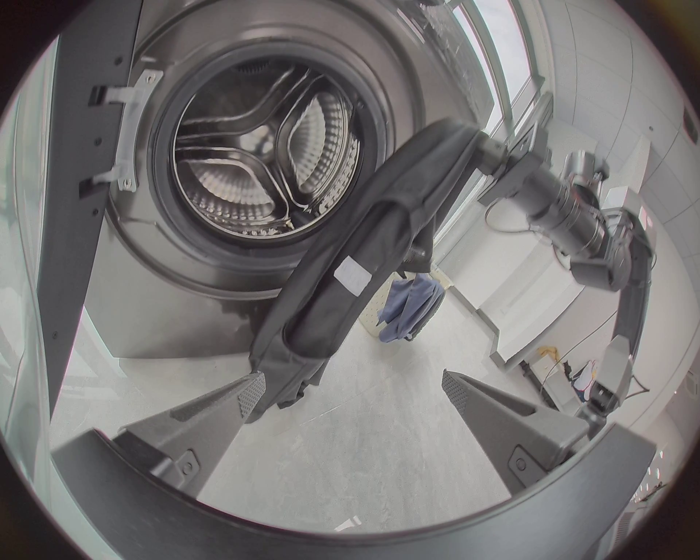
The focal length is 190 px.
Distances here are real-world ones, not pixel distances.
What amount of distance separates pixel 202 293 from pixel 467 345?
67.51 inches

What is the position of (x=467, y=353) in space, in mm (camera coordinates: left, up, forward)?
(-898, -569, 1249)

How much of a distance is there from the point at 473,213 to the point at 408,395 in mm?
1928

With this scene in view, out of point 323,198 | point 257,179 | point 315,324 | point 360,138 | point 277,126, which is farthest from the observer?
point 323,198

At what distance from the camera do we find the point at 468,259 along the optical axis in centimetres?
200.6

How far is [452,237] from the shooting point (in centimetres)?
193.3

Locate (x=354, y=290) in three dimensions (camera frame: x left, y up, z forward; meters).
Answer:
(-0.005, -0.010, 0.178)

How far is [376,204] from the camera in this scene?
0.548ft

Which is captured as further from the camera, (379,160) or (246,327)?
(246,327)

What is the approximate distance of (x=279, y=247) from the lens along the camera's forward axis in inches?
13.80

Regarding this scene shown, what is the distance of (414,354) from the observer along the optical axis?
0.900m

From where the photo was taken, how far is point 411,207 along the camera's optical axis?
0.149 metres

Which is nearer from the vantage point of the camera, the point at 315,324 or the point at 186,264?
the point at 315,324

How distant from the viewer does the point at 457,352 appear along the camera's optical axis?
1.174m

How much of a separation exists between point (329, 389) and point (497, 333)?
2228mm

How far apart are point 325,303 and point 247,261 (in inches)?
7.12

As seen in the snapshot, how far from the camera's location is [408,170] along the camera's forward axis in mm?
152

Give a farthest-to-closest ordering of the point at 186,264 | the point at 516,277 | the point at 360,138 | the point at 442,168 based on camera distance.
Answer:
the point at 516,277
the point at 360,138
the point at 186,264
the point at 442,168

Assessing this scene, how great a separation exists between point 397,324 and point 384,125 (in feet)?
2.030

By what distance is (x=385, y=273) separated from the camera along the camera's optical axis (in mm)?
174

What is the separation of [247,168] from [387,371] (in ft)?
2.749

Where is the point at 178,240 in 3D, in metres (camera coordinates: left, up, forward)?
(0.229, 0.052, 0.197)

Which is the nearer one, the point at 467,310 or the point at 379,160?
the point at 379,160
